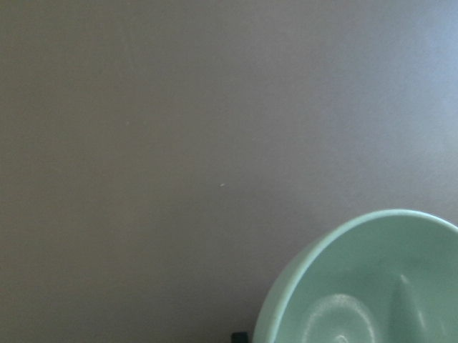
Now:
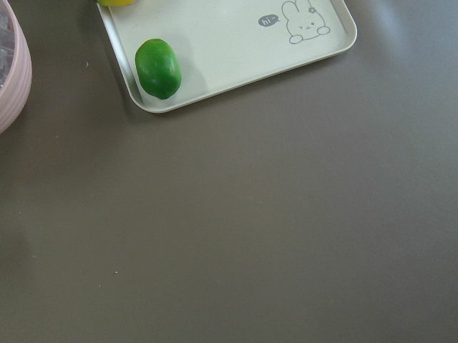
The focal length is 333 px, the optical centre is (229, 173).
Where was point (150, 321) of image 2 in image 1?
out of view
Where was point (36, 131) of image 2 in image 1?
out of view
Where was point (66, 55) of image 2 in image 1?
out of view
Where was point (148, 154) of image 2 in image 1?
out of view
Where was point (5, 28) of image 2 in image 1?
out of view
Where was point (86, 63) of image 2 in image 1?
out of view
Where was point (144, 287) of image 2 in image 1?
out of view
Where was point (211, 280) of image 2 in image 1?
out of view
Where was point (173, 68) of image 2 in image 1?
out of view
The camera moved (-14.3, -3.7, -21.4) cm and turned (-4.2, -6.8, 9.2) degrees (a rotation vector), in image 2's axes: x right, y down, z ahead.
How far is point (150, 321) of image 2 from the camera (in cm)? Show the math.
In image 1: out of view, so can't triangulate
Depth ≈ 35.8 cm
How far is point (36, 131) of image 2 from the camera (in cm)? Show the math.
In image 1: out of view, so can't triangulate
Depth ≈ 38.8 cm
